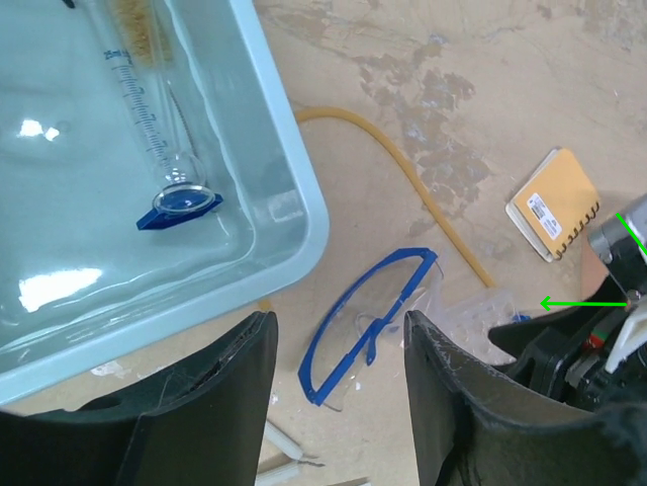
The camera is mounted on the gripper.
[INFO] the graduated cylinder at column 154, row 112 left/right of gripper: Left
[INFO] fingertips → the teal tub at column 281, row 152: 3.9 inches
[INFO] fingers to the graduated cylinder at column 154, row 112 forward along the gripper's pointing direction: 7.9 inches
